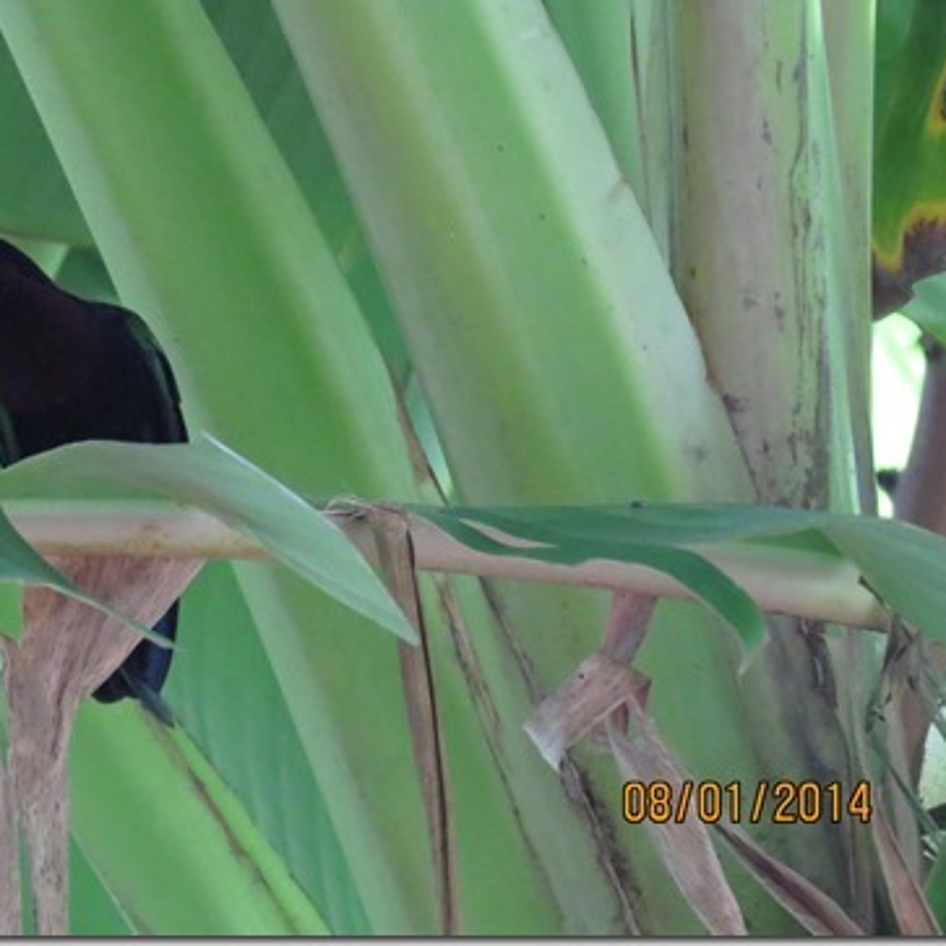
Depth estimate for the point at (162, 155), please.
around 77.4 centimeters
With the narrow green leaf located at (220, 499) as zero, what's the depth of the point at (160, 19)?
around 16.7 centimeters
Now find how far the green plant stem located at (168, 532) is from the green leaf located at (676, 530).
around 10.0 centimeters
